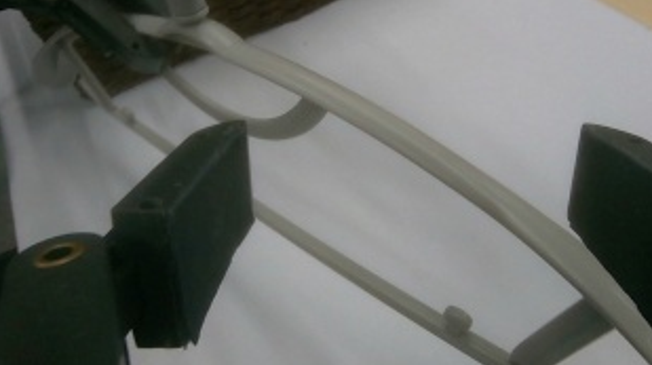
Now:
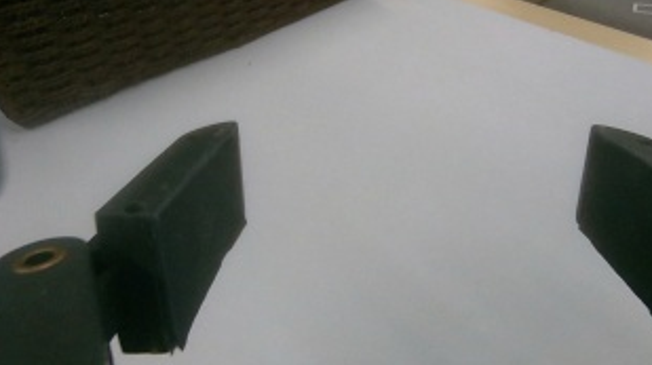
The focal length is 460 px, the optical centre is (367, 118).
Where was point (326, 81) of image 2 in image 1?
[380, 75]
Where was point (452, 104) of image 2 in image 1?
[511, 123]
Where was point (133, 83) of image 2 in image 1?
[191, 59]
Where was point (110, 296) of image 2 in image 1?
on the gripper
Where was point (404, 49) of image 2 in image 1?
[470, 40]
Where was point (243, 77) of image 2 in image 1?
[297, 60]
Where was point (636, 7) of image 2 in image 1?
out of view
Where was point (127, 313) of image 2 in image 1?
on the gripper
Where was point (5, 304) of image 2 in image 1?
on the gripper
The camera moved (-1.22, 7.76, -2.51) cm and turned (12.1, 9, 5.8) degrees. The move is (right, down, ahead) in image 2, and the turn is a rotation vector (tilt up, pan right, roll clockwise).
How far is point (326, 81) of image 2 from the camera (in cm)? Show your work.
Same point in image 1: (380, 75)
Lens distortion: small
With the camera's turn undone = (380, 75) rotated by (-12.1, -9, -5.8) degrees = (308, 175)
Parallax in y = 175 − 81 = 94 px
Pixels from centre = 175 − 118 = 57 px
Depth = (focal length × move down − pixels from centre × move ahead) / parallax = (460 × 7.76 − 57 × (-2.51)) / 94 = (3569.6 − (-143.07)) / 94 = 3712.67 / 94 = 39.5 cm
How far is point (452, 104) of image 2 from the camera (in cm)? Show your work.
Same point in image 1: (511, 123)
Lens distortion: small
With the camera's turn undone = (511, 123) rotated by (-12.1, -9, -5.8) degrees = (442, 209)
Parallax in y = 209 − 104 = 105 px
Pixels from centre = 209 − 118 = 91 px
Depth = (focal length × move down − pixels from centre × move ahead) / parallax = (460 × 7.76 − 91 × (-2.51)) / 105 = (3569.6 − (-228.41)) / 105 = 3798.01 / 105 = 36.2 cm
